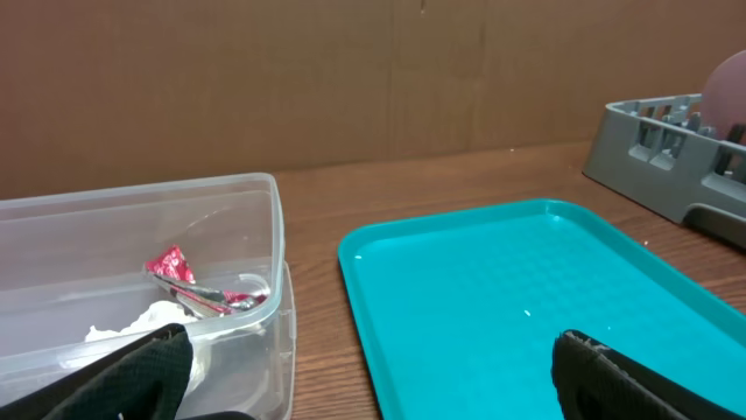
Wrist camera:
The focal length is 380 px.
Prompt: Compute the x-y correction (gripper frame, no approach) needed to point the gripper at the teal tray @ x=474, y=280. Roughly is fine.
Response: The sideways and vertical offset from the gripper's axis to the teal tray @ x=474, y=280 is 98 millimetres to the right and 149 millimetres down.

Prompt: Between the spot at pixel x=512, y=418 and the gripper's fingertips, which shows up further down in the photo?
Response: The spot at pixel x=512, y=418 is further down in the photo.

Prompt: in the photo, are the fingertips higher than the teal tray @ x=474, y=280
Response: No.

